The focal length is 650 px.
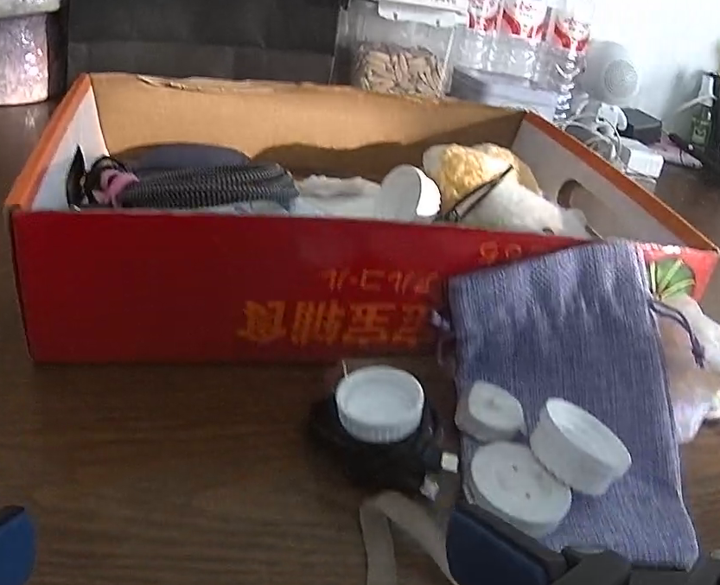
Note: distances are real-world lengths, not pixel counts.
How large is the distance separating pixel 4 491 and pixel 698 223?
25.14 inches

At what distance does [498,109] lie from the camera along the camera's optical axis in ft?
1.57

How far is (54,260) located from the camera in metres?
0.22

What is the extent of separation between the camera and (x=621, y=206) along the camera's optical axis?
0.38 metres

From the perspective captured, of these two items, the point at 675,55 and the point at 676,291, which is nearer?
the point at 676,291

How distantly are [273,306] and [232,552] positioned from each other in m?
0.10

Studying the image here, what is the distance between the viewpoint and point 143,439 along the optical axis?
221 mm

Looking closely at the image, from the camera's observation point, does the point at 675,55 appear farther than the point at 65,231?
Yes

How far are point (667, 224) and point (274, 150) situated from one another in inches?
10.63

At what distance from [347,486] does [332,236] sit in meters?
0.09

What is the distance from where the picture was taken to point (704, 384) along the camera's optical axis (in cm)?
25.6

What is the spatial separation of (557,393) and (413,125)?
0.874 feet

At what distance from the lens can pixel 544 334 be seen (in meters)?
0.27

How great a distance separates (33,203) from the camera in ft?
0.74

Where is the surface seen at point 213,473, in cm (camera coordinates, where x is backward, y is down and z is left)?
(-21.5, 6.3, 5.0)

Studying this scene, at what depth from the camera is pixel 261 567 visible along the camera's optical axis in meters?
0.18

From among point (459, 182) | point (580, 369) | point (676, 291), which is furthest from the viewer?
point (459, 182)

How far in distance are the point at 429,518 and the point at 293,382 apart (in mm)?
86

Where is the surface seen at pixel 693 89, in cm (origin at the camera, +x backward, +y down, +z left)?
(-83.1, -30.2, -50.1)

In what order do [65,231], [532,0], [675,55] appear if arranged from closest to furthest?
[65,231], [532,0], [675,55]

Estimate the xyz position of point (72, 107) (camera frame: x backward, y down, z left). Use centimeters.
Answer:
(-32.5, -10.7, 15.6)

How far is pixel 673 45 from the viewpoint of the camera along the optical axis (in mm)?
789

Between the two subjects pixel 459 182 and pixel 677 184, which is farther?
pixel 677 184
